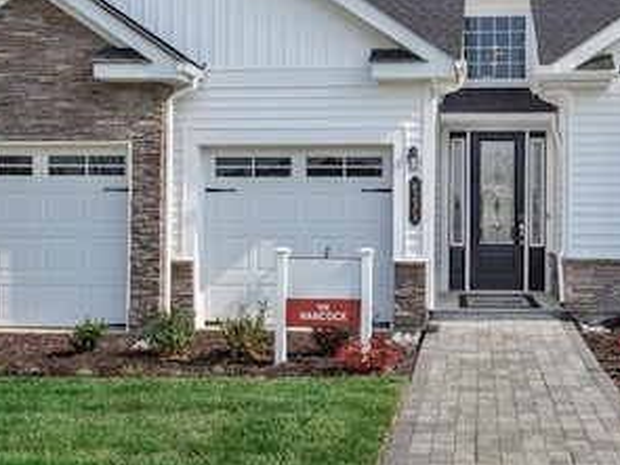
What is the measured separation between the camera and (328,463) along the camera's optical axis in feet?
19.0

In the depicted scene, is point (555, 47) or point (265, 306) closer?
point (265, 306)

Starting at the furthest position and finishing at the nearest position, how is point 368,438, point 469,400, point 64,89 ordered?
point 64,89
point 469,400
point 368,438

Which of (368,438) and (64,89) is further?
(64,89)

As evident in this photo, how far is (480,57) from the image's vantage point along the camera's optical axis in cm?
1511

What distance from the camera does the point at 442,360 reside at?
9241 millimetres

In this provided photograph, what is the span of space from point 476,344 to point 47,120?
651 cm

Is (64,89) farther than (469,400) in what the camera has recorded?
Yes

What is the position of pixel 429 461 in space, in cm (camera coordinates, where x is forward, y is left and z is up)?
(595, -87, -164)

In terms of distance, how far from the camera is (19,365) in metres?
9.83

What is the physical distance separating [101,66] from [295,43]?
8.49ft

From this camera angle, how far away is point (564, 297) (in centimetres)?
1210

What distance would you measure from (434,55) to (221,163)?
3436 millimetres

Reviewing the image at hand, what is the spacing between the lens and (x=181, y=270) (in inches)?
461

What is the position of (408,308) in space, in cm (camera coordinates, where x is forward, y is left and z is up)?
(1117, -136, -102)

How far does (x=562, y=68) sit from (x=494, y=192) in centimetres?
324

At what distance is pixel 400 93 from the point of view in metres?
11.2

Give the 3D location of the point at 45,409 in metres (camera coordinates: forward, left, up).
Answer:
(7.72, 2.31, -1.54)

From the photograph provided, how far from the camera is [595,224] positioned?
38.9 ft

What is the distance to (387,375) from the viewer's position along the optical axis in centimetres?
861

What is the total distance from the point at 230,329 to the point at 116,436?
10.0ft

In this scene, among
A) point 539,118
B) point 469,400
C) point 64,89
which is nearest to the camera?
point 469,400

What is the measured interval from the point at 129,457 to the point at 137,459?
96 millimetres
